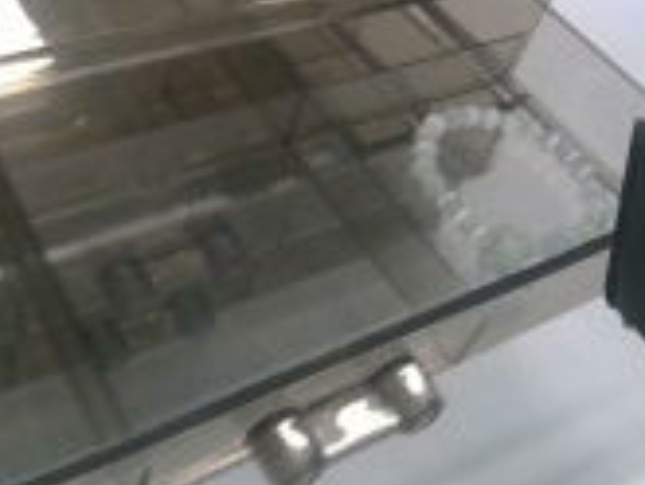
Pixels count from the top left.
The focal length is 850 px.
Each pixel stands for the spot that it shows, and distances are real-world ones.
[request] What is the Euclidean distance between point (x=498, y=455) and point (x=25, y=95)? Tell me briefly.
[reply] Straight line: 16.6 cm.
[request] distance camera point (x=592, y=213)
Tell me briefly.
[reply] About 21.9 cm from the camera.
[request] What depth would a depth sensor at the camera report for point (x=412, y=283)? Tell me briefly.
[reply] I'd estimate 19.1 cm.
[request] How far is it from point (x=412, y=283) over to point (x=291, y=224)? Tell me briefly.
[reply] Just about 2.9 cm.
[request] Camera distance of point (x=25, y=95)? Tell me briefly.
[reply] I'd say 15.6 cm.
